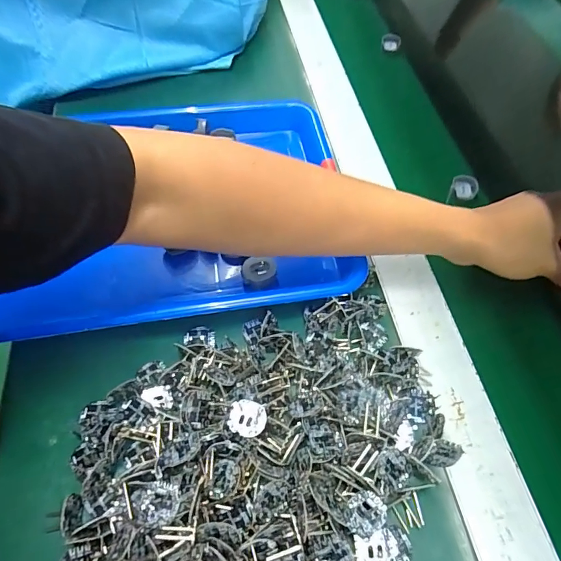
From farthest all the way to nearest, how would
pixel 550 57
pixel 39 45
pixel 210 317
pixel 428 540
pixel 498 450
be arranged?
pixel 550 57 → pixel 39 45 → pixel 210 317 → pixel 498 450 → pixel 428 540

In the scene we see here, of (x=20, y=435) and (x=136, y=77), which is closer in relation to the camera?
(x=20, y=435)

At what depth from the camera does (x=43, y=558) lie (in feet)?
0.832

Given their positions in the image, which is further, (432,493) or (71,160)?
(432,493)

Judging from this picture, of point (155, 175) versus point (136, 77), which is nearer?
point (155, 175)

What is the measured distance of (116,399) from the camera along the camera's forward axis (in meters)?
0.306

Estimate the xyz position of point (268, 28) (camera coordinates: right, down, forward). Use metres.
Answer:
(-0.016, -0.361, 0.632)

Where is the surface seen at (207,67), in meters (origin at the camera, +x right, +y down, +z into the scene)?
(-0.091, -0.266, 0.553)

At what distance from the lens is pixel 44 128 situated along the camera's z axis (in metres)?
0.220

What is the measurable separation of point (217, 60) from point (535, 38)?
973mm

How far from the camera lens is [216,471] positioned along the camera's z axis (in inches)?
10.01

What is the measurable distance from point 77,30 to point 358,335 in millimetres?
466

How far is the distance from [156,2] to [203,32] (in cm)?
5.7

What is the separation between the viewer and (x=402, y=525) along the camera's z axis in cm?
25.8

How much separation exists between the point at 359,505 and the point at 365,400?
64 mm

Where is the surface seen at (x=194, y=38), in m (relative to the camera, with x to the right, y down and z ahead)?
(-0.103, -0.291, 0.534)

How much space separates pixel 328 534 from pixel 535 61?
4.399ft

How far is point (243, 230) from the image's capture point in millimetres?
297

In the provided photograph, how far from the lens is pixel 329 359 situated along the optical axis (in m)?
0.313

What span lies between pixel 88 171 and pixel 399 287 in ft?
0.825

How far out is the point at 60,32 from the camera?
0.503 metres

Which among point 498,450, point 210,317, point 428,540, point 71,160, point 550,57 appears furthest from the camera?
point 550,57

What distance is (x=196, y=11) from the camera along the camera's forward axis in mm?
513
